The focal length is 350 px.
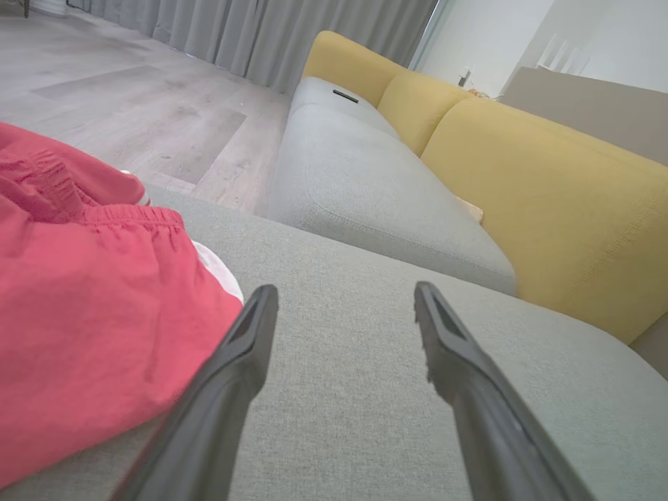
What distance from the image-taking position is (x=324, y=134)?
1.057m

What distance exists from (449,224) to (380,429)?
64.4 cm

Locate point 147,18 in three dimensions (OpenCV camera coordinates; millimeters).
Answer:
(-1673, -2092, 3143)

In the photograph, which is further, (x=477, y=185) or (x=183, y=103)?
(x=183, y=103)

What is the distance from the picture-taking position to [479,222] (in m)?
1.077

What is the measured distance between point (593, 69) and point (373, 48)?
2.293 meters

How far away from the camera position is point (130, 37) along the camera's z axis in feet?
9.469

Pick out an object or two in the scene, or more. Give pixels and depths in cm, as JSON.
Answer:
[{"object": "garment", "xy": [17, 297], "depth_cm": 14.0}]

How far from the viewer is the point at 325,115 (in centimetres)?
131.9

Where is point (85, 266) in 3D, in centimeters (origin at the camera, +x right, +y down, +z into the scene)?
(-12.2, 0.8, 17.0)

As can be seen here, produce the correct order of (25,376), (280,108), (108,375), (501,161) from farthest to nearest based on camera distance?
(280,108) → (501,161) → (108,375) → (25,376)

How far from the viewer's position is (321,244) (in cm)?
44.7

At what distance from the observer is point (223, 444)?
6.5 cm

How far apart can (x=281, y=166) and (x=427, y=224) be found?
1.619 ft

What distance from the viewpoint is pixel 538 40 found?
165.8 centimetres

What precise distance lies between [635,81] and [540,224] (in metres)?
1.073

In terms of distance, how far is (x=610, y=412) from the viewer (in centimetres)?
36.6

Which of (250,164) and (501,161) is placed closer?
(501,161)
